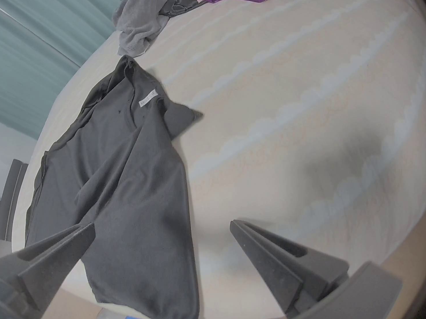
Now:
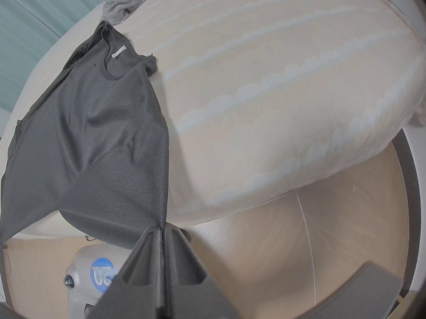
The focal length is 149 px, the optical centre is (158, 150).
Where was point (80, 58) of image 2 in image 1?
[101, 98]
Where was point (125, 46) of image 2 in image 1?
[155, 91]
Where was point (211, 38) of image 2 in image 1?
[280, 86]
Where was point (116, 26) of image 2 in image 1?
[137, 59]
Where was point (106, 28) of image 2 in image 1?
[129, 65]
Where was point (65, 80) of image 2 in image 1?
[86, 125]
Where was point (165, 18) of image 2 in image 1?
[200, 49]
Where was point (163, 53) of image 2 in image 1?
[214, 106]
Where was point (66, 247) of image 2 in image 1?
hidden
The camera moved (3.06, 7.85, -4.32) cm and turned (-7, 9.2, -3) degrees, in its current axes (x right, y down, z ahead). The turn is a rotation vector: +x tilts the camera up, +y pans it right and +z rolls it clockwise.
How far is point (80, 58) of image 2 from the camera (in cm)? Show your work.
In image 1: (101, 98)
Lens distortion: too large to triangulate
Estimated depth ~ 32.3 cm
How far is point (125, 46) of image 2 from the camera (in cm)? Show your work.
In image 1: (155, 91)
Lens distortion: too large to triangulate
Estimated depth ~ 24.1 cm
